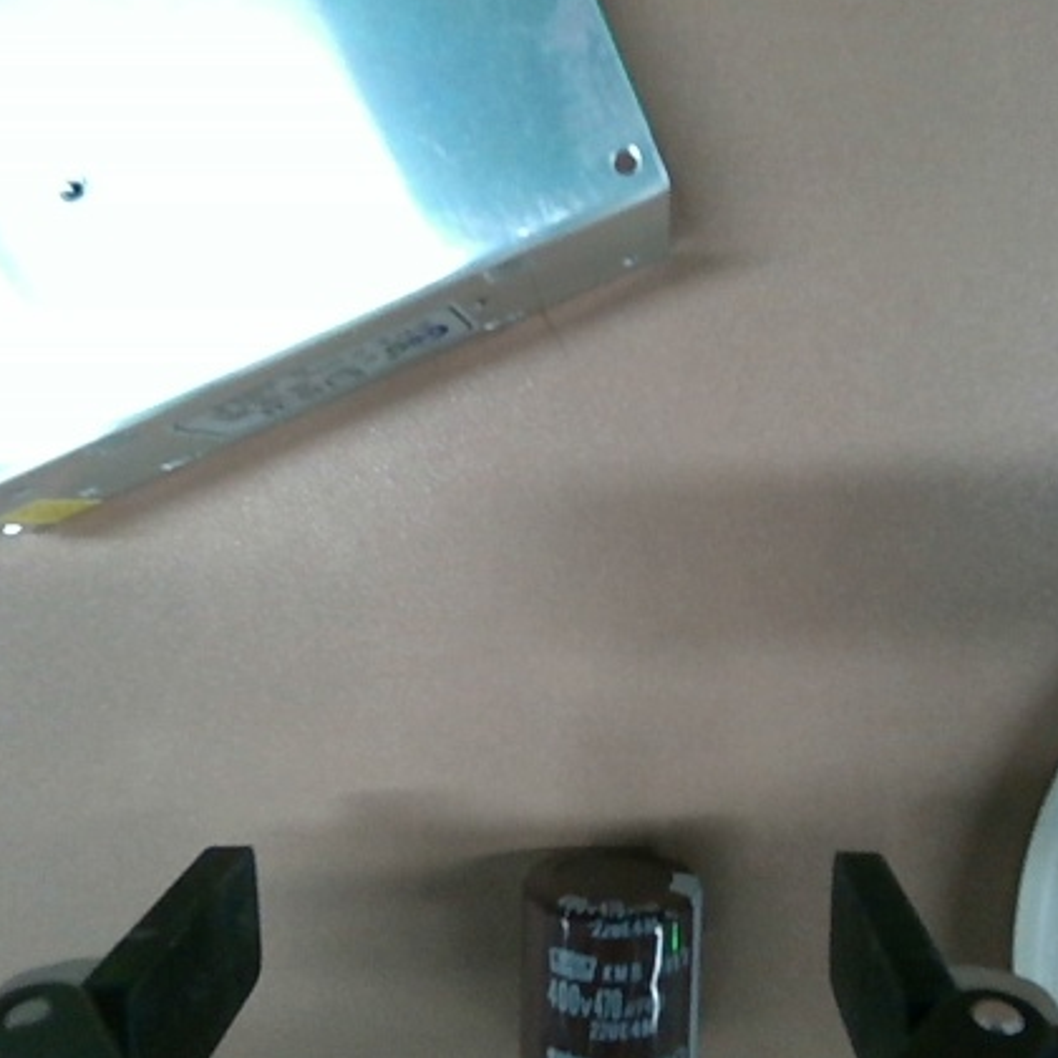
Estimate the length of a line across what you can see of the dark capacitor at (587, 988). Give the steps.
Physical span ≈ 2.7 cm
Edges: (522, 987), (696, 992)
Apparent span = √((696 − 522)² + (992 − 987)²) = 174 px
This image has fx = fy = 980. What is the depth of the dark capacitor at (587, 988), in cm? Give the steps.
Distance from the camera = focal length × physical span ÷ apparent span = 980 × 2.7 ÷ 174 = 15.2 cm
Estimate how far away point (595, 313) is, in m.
0.174
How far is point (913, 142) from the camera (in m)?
0.170
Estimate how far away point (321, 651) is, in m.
0.179
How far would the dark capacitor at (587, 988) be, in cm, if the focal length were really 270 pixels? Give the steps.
Distance from the camera = focal length × physical span ÷ apparent span = 270 × 2.7 ÷ 174 = 4.2 cm
